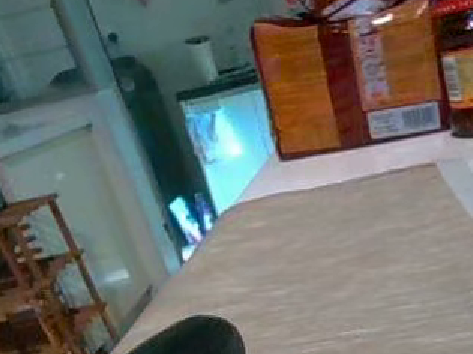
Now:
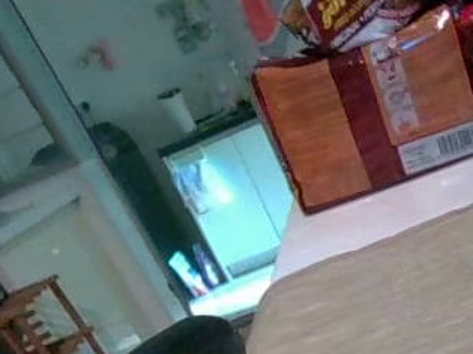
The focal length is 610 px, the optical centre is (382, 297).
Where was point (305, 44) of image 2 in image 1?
[302, 8]
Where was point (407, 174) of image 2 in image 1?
[373, 139]
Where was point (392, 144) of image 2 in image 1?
[363, 110]
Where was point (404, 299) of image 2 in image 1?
[326, 225]
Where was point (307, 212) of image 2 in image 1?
[282, 158]
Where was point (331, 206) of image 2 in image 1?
[303, 156]
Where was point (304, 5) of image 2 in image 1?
out of view
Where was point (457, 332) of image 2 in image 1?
[351, 248]
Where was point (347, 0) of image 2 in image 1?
out of view
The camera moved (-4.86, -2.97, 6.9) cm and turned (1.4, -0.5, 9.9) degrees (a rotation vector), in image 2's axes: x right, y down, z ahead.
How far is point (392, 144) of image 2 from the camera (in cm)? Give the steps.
Same point in image 1: (363, 110)
Lens distortion: small
With the camera's turn undone = (363, 110) rotated by (-1.4, 0.5, -9.9) degrees = (338, 132)
Shift in x = 338 − 392 = -54 px
Pixels from centre = 338 − 382 = -44 px
Depth = (focal length × move right − pixels from centre × move ahead) ÷ shift = (610 × (-4.86) − (-44) × 6.9) ÷ (-54) = (-2964.6 − (-303.6)) ÷ (-54) = -2661 ÷ (-54) = 49.3 cm
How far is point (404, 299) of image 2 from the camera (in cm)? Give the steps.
Same point in image 1: (326, 225)
Lens distortion: small
With the camera's turn undone = (326, 225) rotated by (-1.4, 0.5, -9.9) degrees = (321, 250)
Shift in x = 321 − 404 = -83 px
Pixels from centre = 321 − 382 = -61 px
Depth = (focal length × move right − pixels from centre × move ahead) ÷ shift = (610 × (-4.86) − (-61) × 6.9) ÷ (-83) = (-2964.6 − (-420.9)) ÷ (-83) = -2543.7 ÷ (-83) = 30.6 cm
